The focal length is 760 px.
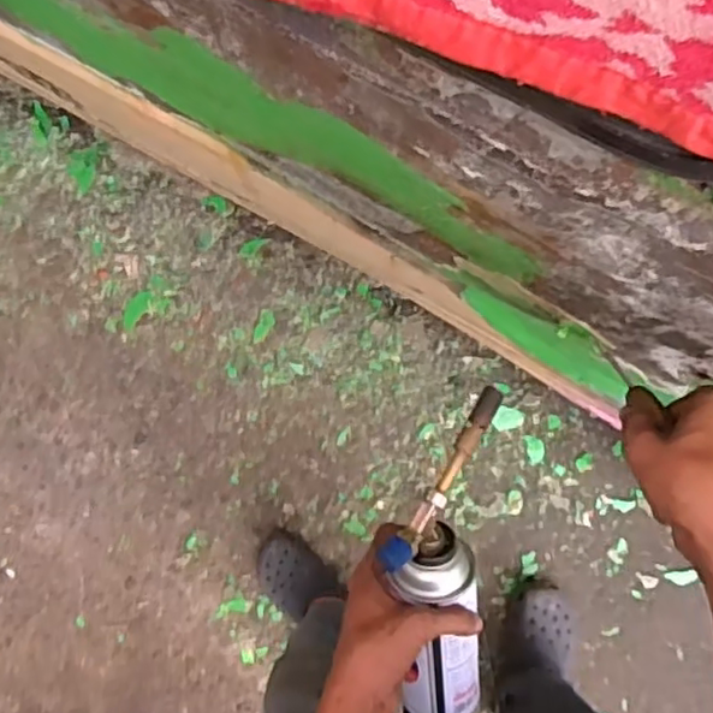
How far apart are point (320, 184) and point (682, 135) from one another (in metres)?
0.387

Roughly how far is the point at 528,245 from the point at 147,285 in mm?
941

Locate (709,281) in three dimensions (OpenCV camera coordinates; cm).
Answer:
(18.6, -4.2, 41.6)

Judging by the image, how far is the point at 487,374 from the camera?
50.05 inches

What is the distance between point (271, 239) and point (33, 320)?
443mm

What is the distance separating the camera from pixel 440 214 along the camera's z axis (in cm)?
54.4

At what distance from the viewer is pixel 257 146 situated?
0.641m

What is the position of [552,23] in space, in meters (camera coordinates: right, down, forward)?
(0.076, -0.132, 0.296)

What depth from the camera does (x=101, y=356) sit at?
1.296 metres

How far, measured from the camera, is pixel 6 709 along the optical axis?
1.265 m

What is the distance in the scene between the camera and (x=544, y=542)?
4.161ft

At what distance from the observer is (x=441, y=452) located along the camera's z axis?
1.273 m

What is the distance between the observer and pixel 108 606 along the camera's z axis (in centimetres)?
127.6

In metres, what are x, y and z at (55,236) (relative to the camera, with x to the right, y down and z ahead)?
(-0.539, -0.219, 1.313)

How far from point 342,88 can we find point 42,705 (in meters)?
1.221

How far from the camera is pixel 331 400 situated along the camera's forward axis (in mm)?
1292
